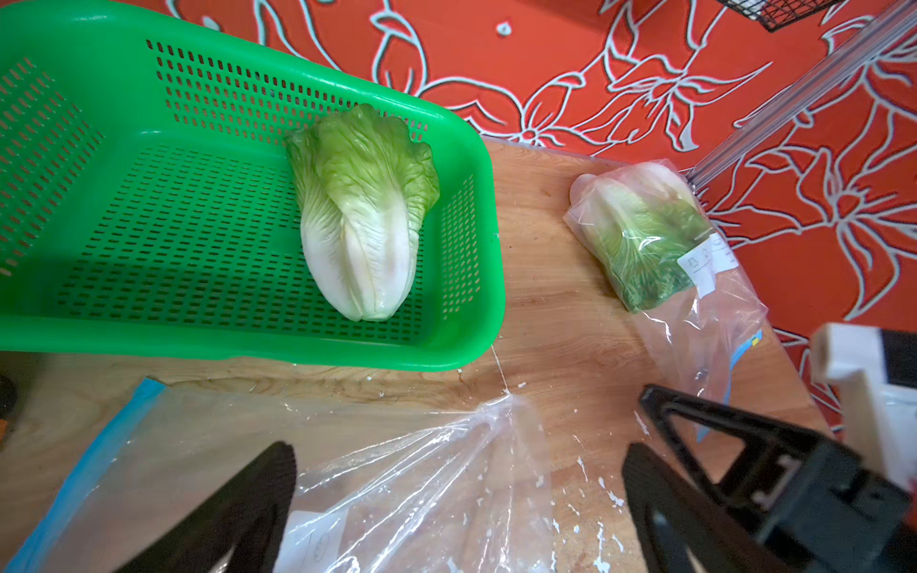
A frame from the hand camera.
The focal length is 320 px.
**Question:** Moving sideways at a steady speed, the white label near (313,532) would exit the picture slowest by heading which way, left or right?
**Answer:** right

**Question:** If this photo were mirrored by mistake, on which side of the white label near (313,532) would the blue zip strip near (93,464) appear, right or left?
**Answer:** right

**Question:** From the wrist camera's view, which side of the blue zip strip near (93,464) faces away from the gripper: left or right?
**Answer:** left

